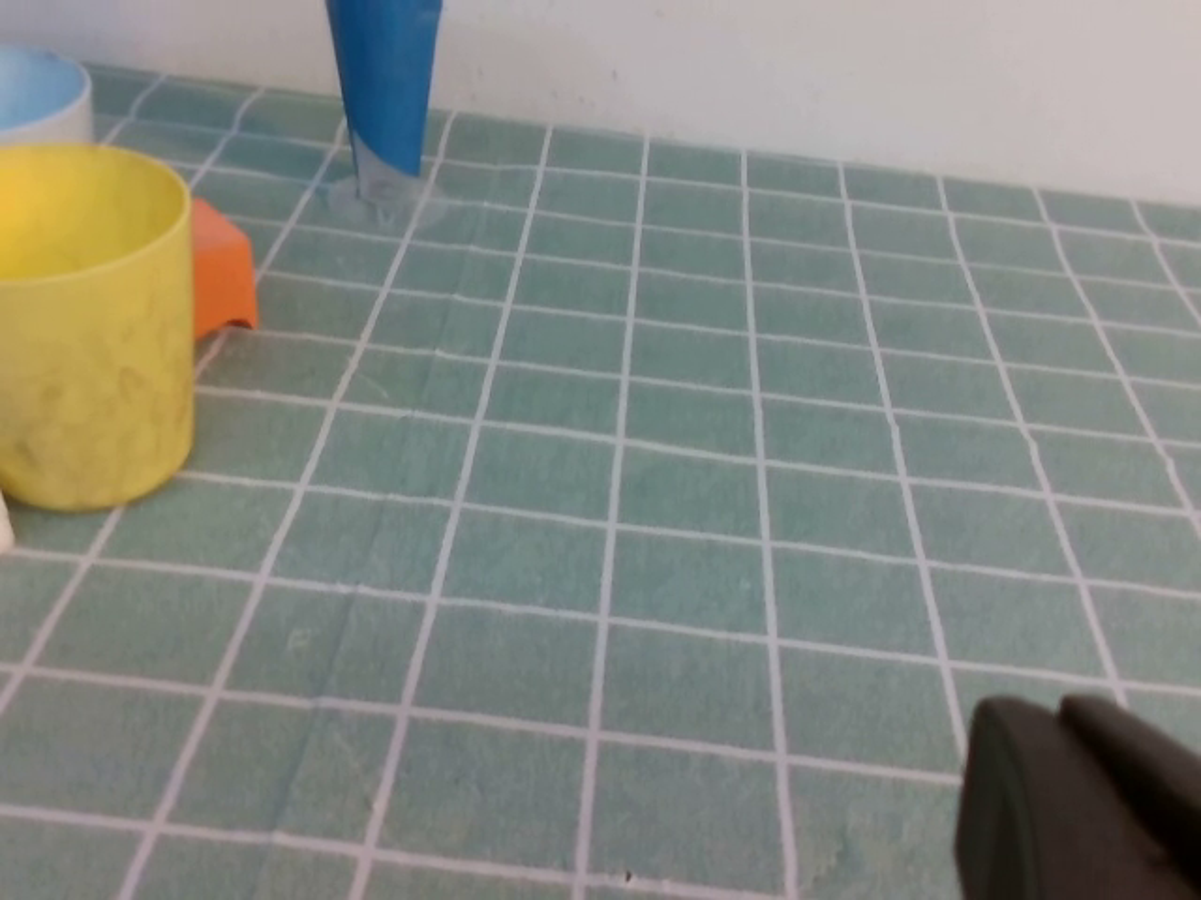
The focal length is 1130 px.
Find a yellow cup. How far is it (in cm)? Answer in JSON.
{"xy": [85, 319], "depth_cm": 29.3}
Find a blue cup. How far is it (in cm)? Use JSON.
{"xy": [34, 96], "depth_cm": 38.4}
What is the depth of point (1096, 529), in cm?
38.3
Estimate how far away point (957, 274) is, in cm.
49.9
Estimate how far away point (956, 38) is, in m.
0.528
